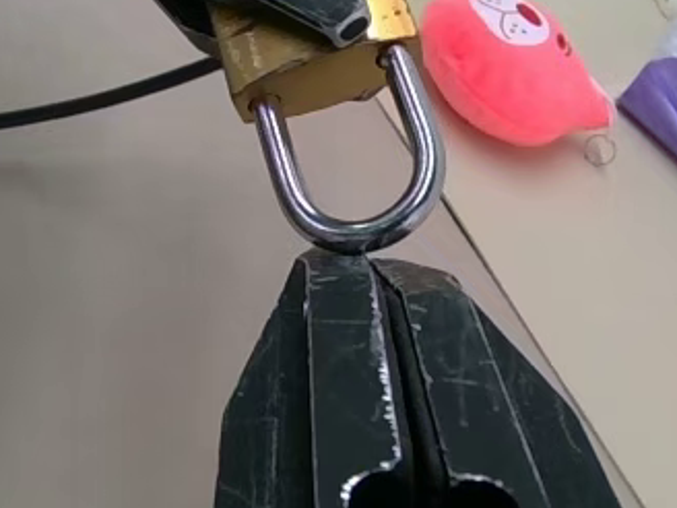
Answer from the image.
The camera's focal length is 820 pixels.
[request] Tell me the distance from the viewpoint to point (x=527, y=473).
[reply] 63 millimeters.
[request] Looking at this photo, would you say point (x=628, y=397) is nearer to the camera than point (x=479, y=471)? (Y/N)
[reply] N.
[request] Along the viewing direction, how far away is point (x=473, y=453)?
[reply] 64 millimeters.
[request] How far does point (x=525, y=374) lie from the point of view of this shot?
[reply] 73 millimeters.
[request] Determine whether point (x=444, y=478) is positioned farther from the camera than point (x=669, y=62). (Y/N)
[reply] N.
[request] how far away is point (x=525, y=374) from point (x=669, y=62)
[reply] 449 millimeters.
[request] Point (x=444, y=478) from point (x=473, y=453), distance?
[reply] 3 millimeters.
